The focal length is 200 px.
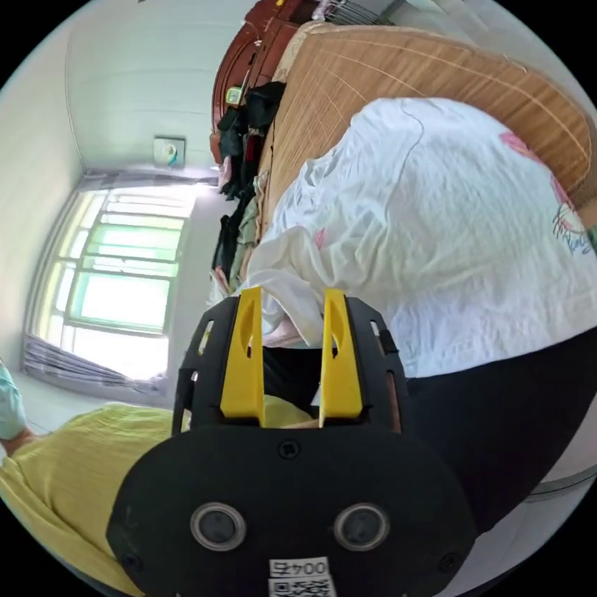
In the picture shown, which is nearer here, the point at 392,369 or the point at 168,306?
the point at 392,369

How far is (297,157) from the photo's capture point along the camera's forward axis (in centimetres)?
56.2

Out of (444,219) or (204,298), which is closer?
(444,219)

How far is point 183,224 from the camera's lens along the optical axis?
229.1 cm

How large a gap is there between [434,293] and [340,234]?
0.567 ft

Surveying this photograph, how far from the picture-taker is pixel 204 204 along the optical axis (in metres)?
2.359

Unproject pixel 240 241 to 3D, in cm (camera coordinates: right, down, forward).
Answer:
(-30.5, -30.2, 99.6)

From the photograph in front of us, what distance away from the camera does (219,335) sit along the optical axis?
8.3cm

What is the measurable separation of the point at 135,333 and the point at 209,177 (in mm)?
2289

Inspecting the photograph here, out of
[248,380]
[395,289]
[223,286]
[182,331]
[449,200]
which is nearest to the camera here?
[248,380]

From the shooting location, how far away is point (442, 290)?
0.146 m

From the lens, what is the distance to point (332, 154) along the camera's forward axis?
1.175 feet

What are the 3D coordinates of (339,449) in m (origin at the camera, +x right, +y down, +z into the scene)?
(0.011, 0.041, 0.044)

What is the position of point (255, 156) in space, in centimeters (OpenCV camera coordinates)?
(-35.3, -117.6, 138.5)

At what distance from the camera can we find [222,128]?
1.332m

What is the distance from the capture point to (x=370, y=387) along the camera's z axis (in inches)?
2.60

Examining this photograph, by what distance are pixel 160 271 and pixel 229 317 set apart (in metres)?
2.559

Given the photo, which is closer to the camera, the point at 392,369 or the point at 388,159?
the point at 392,369

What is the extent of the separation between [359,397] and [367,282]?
17.6 centimetres

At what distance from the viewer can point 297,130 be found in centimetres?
59.5

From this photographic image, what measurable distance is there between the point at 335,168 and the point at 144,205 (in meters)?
3.048

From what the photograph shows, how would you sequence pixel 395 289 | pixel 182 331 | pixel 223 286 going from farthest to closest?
pixel 182 331 > pixel 223 286 > pixel 395 289

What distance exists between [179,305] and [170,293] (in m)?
0.181
